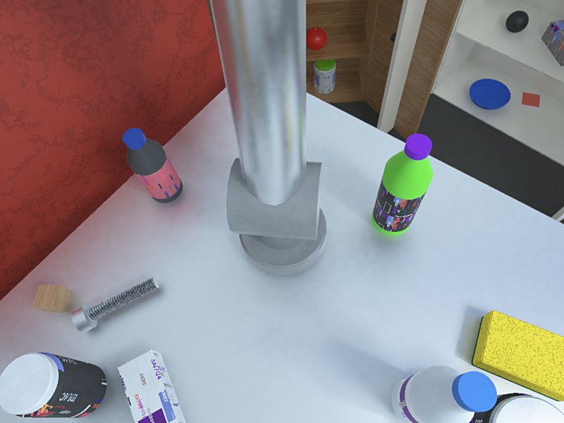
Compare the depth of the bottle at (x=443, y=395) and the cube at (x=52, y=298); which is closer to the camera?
bottle
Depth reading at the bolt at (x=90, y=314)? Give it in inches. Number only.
23.1
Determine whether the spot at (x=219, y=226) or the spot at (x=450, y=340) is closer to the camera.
spot at (x=450, y=340)
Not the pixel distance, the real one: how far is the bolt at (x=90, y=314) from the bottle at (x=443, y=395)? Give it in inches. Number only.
19.1
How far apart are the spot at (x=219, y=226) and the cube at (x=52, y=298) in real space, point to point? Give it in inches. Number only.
10.6
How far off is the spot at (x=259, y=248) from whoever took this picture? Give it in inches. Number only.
23.9
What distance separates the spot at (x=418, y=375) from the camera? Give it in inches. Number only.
16.6
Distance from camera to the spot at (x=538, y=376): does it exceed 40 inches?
no
